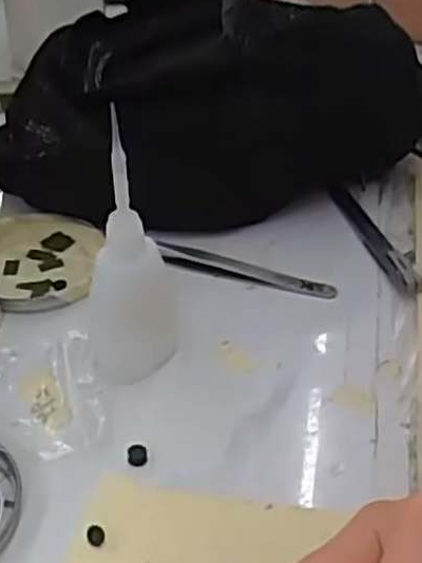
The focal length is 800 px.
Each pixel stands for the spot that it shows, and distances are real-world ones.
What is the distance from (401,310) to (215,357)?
10.2 centimetres

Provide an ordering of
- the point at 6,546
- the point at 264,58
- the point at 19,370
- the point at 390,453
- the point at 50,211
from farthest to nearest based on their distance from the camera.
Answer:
the point at 50,211 → the point at 264,58 → the point at 19,370 → the point at 390,453 → the point at 6,546

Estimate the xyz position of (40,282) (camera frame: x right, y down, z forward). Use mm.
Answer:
(-93, 1, 439)

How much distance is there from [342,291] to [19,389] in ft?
0.580

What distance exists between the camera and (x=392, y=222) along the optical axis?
484 millimetres

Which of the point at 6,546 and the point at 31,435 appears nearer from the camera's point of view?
the point at 6,546

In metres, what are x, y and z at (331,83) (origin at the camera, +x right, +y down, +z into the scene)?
(0.067, -0.109, 0.458)

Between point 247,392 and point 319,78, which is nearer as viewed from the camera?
point 247,392

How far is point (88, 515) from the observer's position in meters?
0.312

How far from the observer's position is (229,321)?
0.411 meters

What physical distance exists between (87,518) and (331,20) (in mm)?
291

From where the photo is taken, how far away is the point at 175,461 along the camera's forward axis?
336 mm

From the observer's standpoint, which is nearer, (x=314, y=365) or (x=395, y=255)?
(x=314, y=365)

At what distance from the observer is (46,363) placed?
0.385 m

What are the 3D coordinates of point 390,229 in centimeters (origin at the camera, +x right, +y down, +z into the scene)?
(10.7, -3.0, 47.7)

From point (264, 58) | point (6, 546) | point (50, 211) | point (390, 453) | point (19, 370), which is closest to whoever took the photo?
point (6, 546)

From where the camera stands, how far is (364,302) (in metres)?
0.425

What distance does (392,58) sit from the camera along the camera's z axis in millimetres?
479

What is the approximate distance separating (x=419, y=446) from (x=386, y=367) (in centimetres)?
5.4

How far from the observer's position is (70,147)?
0.452m

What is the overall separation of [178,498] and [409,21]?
51.2 cm

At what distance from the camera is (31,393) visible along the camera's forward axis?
37.0cm

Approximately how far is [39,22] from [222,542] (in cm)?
55.6
